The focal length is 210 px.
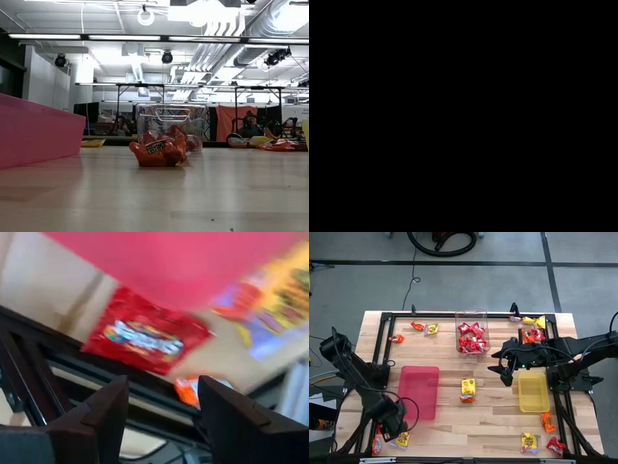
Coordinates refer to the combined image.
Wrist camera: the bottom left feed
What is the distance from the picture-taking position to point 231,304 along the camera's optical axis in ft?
0.48

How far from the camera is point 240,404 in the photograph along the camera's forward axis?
0.242 feet

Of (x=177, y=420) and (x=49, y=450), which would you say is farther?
(x=177, y=420)

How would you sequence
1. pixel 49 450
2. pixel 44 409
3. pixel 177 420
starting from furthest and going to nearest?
pixel 177 420, pixel 44 409, pixel 49 450

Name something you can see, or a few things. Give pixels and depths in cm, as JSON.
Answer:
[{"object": "red packet", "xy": [142, 338], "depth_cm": 17.1}]

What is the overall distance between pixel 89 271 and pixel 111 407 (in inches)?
3.92

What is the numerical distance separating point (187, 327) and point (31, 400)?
0.392ft

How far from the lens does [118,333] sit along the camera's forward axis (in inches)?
6.53

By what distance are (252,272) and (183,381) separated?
0.11 metres

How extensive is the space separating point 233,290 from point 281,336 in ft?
0.23

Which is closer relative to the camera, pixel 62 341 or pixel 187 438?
pixel 62 341

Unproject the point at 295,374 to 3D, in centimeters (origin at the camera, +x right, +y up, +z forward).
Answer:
(12.7, -2.4, 19.2)

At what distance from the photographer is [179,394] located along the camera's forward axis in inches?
8.33

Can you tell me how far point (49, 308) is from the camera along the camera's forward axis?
151 millimetres

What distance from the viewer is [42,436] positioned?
0.03 metres

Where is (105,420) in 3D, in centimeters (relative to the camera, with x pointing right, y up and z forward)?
(-1.5, -2.2, 6.4)

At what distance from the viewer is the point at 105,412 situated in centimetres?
6.6

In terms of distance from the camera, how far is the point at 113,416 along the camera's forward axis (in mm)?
73
